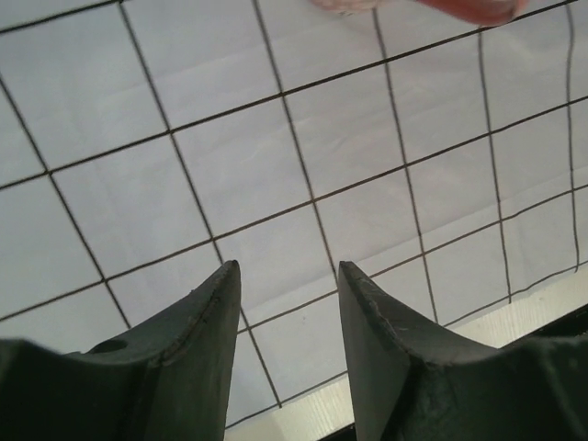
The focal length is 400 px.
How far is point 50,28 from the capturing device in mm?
235

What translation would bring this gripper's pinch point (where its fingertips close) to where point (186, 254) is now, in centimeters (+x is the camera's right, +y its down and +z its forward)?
(-7.9, 0.7, 14.5)

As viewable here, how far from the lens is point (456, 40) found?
30.4 centimetres

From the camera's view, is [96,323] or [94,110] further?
[96,323]

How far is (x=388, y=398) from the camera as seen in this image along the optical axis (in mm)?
69

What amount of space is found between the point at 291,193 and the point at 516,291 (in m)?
0.258

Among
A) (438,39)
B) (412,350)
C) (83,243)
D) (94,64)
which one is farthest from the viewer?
(438,39)

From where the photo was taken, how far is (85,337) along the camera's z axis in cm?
29.0

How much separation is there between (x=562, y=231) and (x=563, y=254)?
0.088 ft

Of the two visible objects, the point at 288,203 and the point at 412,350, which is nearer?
the point at 412,350

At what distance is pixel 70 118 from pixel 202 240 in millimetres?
118

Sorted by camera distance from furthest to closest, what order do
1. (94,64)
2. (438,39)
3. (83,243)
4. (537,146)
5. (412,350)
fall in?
(537,146), (438,39), (83,243), (94,64), (412,350)

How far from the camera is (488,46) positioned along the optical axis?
312 mm

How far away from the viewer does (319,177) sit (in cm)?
30.5

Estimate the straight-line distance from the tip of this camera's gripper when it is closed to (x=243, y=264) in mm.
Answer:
164

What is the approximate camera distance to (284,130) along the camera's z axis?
0.288m

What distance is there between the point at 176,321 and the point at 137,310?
0.758ft

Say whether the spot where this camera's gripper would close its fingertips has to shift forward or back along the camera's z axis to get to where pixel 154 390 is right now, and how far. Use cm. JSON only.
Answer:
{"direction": "back", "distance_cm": 9.4}

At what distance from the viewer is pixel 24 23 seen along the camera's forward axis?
0.231 meters

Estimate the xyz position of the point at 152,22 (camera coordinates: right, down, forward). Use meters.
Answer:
(-0.089, -0.125, 0.248)

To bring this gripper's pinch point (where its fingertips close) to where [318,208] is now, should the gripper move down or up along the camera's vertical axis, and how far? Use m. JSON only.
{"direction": "up", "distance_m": 0.028}

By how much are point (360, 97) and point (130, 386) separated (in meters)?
0.282

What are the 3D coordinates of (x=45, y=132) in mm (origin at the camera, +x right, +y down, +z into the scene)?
(-158, -56, 249)

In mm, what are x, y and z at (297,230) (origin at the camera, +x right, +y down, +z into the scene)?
(2, 8, 312)

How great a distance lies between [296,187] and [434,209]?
126 mm

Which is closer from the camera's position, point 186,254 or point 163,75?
point 163,75

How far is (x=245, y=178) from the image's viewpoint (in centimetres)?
29.1
